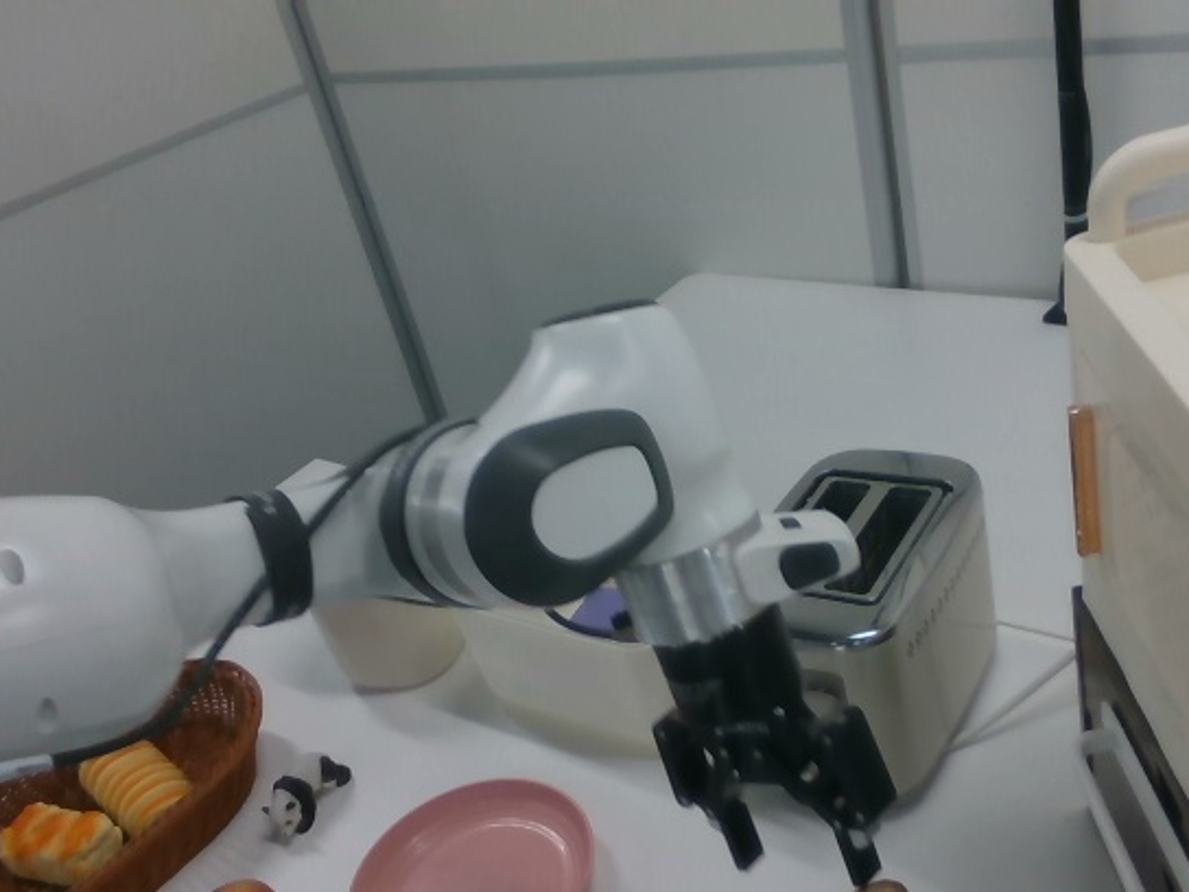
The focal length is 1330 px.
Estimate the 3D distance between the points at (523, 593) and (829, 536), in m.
0.173
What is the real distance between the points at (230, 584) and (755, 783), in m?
0.313
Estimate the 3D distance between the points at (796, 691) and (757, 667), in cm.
3.2
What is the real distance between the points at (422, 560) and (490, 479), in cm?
7.1
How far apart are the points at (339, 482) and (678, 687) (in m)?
0.213
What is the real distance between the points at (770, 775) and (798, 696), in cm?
4.8
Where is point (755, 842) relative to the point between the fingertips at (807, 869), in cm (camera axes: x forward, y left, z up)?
3.1, 2.8, 0.8
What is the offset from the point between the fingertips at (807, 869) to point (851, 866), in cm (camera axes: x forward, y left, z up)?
-4.2, -1.9, 1.2
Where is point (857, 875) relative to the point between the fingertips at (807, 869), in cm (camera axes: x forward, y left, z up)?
-4.2, -2.3, 0.7
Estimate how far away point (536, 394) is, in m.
0.647
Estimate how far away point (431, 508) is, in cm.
64.1
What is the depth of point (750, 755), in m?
0.740
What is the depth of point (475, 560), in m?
0.620
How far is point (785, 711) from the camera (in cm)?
72.3
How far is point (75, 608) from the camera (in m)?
0.491
